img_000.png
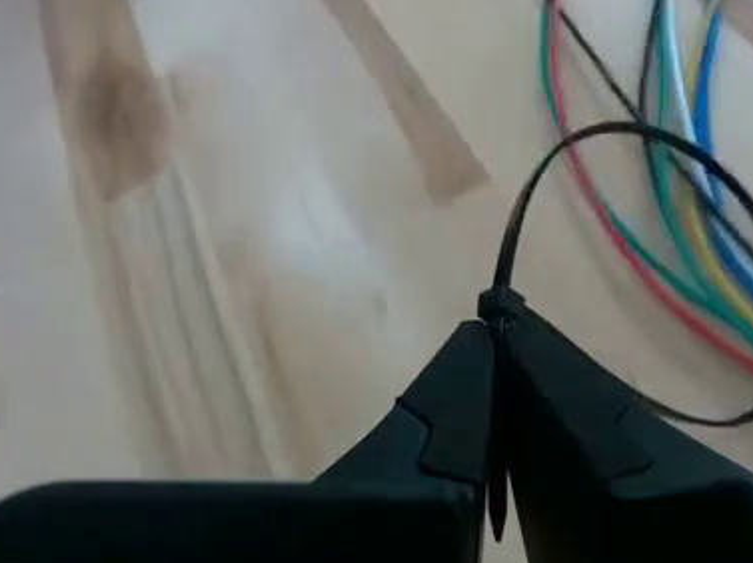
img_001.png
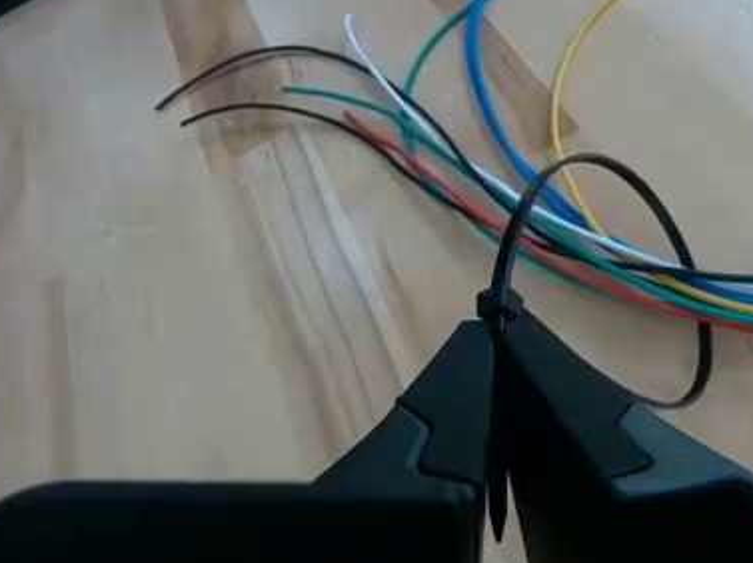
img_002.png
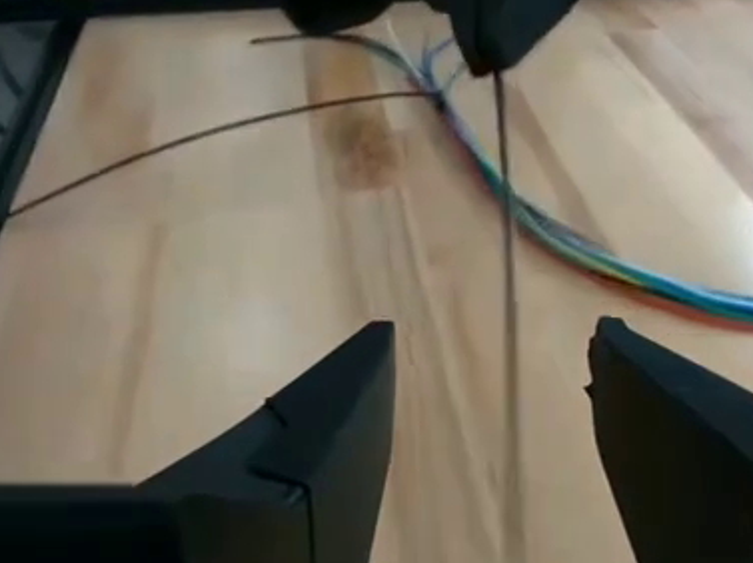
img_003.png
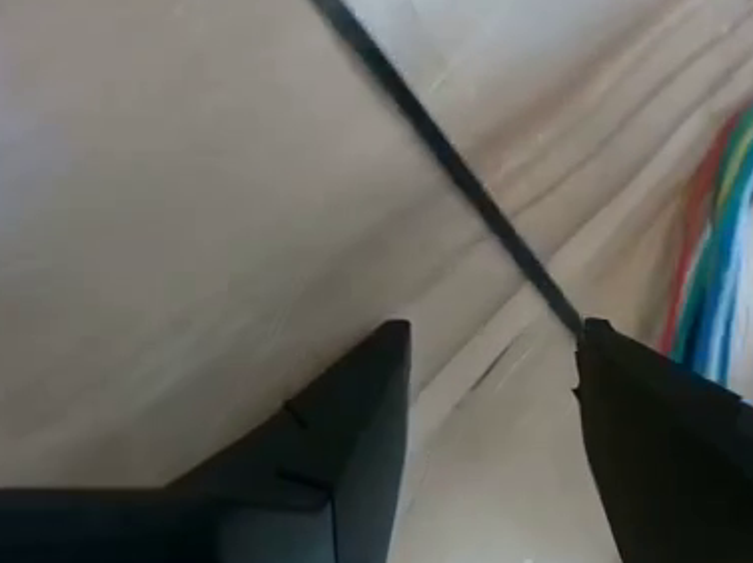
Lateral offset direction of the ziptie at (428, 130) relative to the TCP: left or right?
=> The ziptie at (428, 130)? left.
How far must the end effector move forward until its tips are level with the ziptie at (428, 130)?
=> Around 1.7 cm forward.
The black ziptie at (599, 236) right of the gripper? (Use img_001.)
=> yes
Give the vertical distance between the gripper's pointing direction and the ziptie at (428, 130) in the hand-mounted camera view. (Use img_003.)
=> The ziptie at (428, 130) is 3.5 cm up.
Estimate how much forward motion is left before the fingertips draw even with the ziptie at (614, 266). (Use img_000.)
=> Around 7.5 cm to go.
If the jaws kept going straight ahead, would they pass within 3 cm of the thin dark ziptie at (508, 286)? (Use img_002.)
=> no
